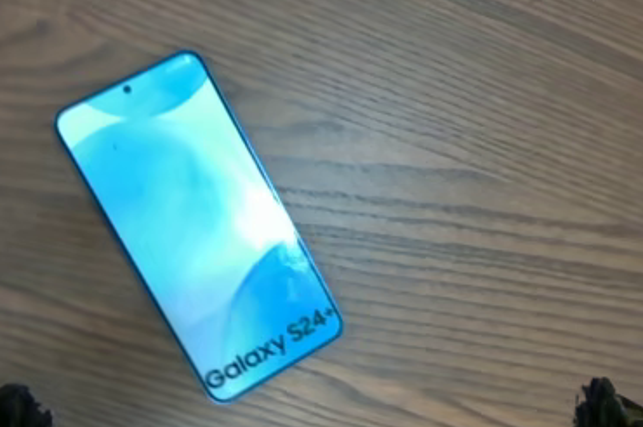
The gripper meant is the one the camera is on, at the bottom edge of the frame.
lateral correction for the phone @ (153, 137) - left
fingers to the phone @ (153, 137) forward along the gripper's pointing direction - 18.5 cm
